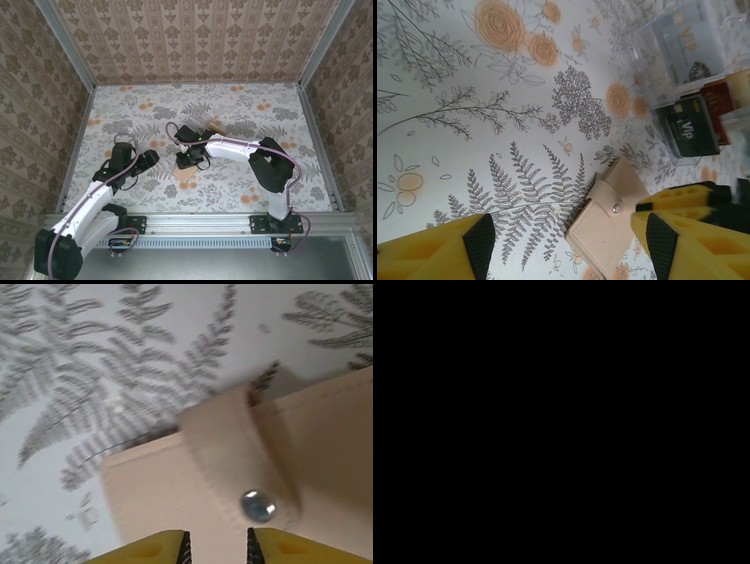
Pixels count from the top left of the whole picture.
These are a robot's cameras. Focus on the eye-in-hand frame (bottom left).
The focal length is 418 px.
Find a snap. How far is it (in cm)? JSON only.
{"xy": [258, 505], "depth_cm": 11.5}
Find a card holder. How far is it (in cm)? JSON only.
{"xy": [372, 465], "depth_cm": 10.7}
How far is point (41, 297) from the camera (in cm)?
14.3
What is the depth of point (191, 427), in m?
0.118
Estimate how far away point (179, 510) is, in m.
0.132
